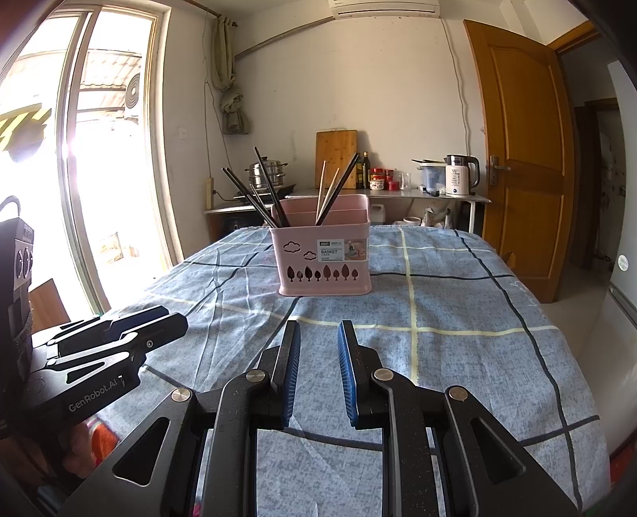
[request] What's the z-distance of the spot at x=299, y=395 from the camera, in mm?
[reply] 206 millimeters.
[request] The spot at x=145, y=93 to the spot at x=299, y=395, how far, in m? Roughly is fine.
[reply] 1.85 meters.
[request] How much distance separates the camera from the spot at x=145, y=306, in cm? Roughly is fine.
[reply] 37 centimeters.
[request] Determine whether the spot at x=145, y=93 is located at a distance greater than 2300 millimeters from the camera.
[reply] No.
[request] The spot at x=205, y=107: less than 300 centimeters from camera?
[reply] Yes.
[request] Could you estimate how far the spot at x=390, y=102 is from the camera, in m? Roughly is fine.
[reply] 1.40 meters.
